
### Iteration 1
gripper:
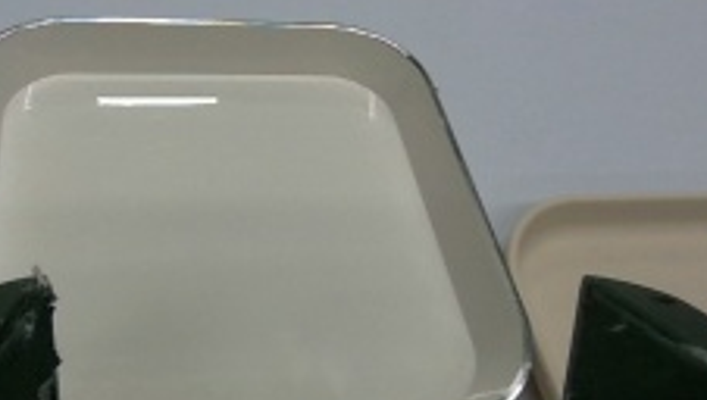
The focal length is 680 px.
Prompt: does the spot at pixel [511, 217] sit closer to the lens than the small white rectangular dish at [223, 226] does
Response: nope

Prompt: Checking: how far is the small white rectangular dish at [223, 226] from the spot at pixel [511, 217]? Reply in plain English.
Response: Between the small white rectangular dish at [223, 226] and the spot at pixel [511, 217], the distance is 9.9 cm.

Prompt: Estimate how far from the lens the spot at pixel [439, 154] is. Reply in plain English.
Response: Measured from the camera, the spot at pixel [439, 154] is 23.9 cm away.


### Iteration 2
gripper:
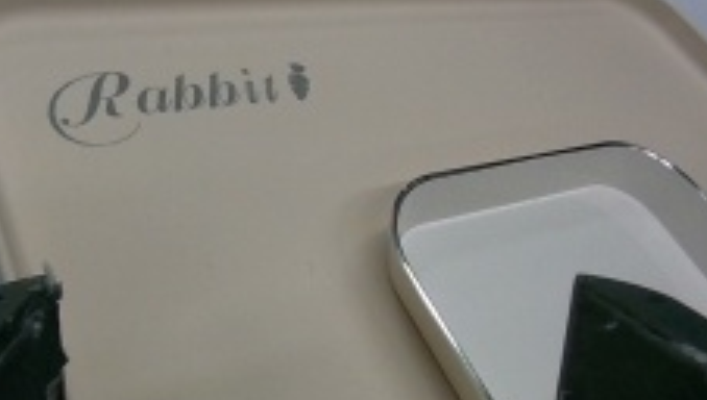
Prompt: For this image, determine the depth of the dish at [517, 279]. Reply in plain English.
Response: Measured from the camera, the dish at [517, 279] is 25.2 cm away.

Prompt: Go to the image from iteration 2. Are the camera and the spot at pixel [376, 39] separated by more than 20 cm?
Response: yep

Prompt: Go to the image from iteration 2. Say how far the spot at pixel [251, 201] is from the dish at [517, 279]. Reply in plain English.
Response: The distance of the spot at pixel [251, 201] from the dish at [517, 279] is about 10.0 cm.

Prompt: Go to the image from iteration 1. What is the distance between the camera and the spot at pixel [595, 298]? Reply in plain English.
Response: From the lens, the spot at pixel [595, 298] is about 9.3 cm away.

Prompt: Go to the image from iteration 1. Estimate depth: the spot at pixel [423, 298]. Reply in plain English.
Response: The camera is separated from the spot at pixel [423, 298] by 20.9 cm.

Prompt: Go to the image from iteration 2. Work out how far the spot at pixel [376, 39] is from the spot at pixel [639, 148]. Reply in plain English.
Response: A string stretched from the spot at pixel [376, 39] to the spot at pixel [639, 148] would measure 12.4 cm.

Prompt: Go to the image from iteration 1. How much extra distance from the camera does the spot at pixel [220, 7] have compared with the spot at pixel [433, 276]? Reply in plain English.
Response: Taking the spot at pixel [433, 276] as the reference, the spot at pixel [220, 7] is farther away by 6.4 cm.

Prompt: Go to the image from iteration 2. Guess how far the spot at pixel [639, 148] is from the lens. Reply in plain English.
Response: The depth of the spot at pixel [639, 148] is 31.7 cm.

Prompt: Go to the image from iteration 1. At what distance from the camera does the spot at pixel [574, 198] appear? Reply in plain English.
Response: From where the picture was taken, the spot at pixel [574, 198] is about 23.6 cm away.

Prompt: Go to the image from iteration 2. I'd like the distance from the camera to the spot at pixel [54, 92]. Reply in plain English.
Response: In camera coordinates, the spot at pixel [54, 92] has a depth of 21.9 cm.

